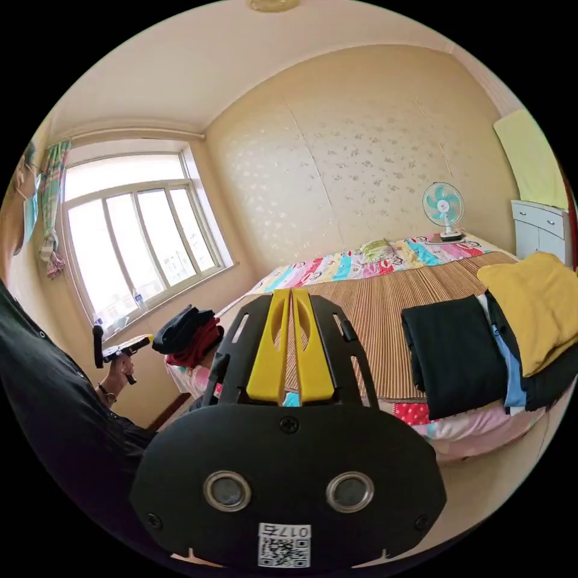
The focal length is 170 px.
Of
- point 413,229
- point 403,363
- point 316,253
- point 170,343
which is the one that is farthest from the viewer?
point 316,253

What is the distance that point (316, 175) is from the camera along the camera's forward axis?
2.06 meters

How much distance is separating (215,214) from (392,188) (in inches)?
116.45

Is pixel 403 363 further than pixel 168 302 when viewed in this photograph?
No

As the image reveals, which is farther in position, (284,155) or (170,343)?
(284,155)

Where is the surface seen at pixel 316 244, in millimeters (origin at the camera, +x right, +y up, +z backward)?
(456, 777, -2568)

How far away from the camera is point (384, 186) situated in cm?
172.3

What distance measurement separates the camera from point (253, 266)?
3.38 metres

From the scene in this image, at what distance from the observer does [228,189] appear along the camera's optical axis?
2837 millimetres

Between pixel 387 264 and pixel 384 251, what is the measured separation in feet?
1.08

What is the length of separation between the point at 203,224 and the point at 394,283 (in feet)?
10.73

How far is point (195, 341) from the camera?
1085mm

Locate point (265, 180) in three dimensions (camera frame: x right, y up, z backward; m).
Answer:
(-0.369, 1.889, -2.426)

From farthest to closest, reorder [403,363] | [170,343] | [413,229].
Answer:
[413,229] → [170,343] → [403,363]

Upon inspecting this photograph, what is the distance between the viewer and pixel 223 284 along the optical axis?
2.81 meters

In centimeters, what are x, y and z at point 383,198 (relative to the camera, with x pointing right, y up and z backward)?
(125.9, 124.9, -180.6)

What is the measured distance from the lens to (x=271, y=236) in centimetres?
289.2

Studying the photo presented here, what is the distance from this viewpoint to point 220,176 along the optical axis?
2.76 m

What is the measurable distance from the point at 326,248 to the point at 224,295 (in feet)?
6.06

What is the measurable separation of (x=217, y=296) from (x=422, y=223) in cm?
324.6

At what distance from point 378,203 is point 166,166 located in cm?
379.6

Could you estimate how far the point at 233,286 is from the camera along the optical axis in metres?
2.94

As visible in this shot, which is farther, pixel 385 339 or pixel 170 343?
pixel 170 343
